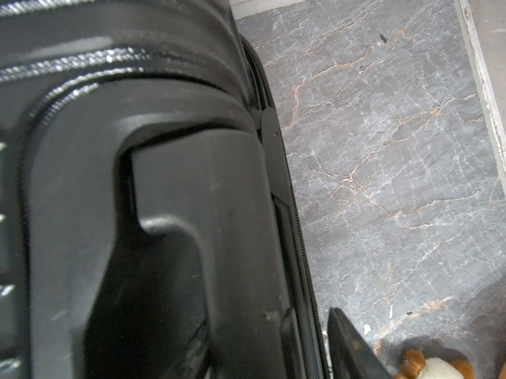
Given the gripper's current pointing direction, how far ahead of the fingertips is the plush toy at column 434, row 367, in millimeters? Answer in JSON. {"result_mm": 63}
The plush toy at column 434, row 367 — left of the gripper or not? Answer in JSON. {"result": false}
Figure out if the end effector must move up or down in its own image frame to point at the plush toy at column 434, row 367. Answer in JSON. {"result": "down"}
